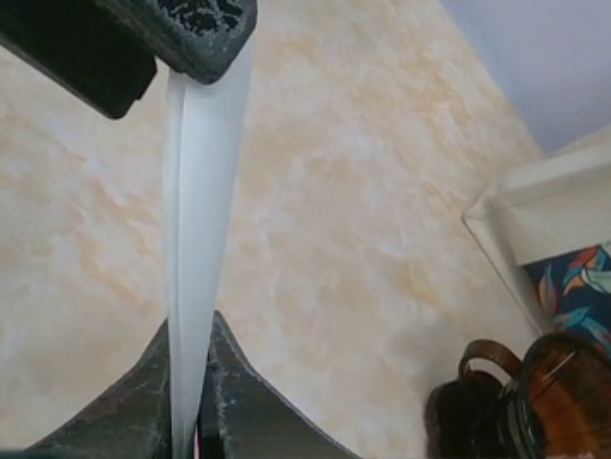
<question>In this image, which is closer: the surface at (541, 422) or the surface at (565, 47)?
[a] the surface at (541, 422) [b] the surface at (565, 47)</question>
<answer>a</answer>
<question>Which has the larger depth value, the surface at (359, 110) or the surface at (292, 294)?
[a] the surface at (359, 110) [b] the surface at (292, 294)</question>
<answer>a</answer>
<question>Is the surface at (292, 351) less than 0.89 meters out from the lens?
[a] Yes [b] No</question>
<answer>a</answer>
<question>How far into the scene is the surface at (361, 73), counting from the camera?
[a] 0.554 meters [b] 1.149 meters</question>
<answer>a</answer>
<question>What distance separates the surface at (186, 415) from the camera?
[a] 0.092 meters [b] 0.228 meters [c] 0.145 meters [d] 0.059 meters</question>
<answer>a</answer>
